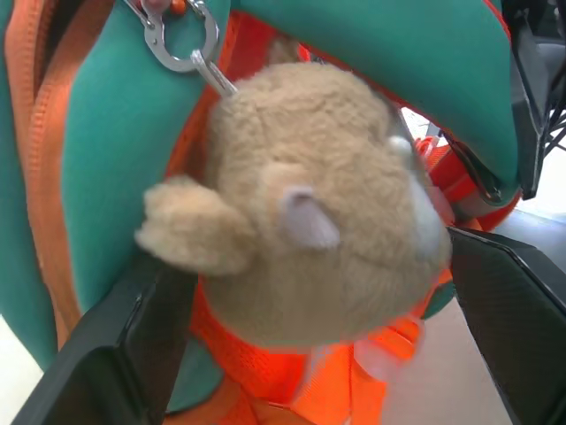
object width the beige plush toy at (318, 204): 6.4 cm
sensor-to-beige plush toy at (318, 204) distance: 7.1 cm
